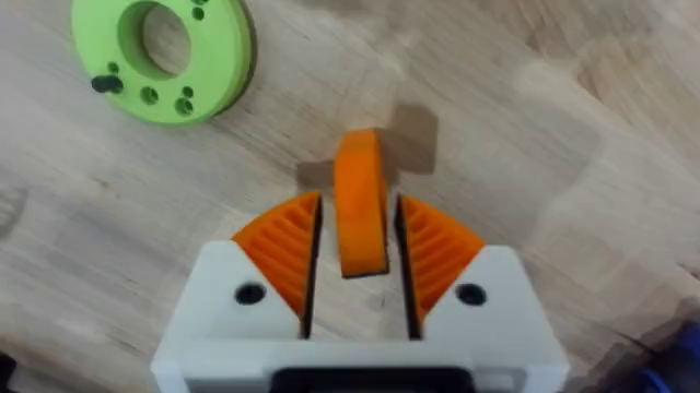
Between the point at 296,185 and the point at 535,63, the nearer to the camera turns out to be the point at 535,63.
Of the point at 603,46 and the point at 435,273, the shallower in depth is the point at 435,273.
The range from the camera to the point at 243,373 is 3.8 inches.
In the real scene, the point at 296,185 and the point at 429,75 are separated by 4.1 inches, point to point.
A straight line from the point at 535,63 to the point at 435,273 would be 6.1 inches long.
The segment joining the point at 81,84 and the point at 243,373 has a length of 9.0 inches.
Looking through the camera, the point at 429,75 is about 9.0 inches away.
